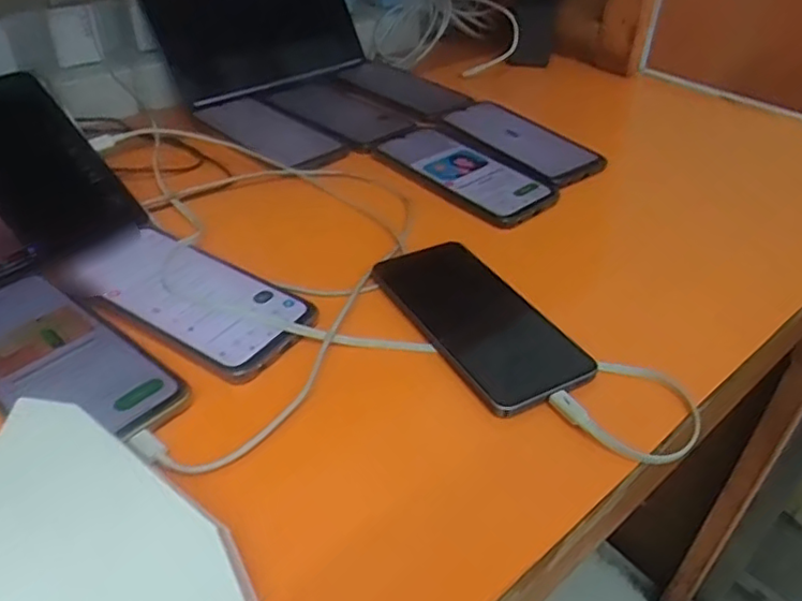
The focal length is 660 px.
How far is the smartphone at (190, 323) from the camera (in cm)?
44.2
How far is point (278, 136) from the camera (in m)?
0.661
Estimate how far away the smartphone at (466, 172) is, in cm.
60.5
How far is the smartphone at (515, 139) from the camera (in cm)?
66.3
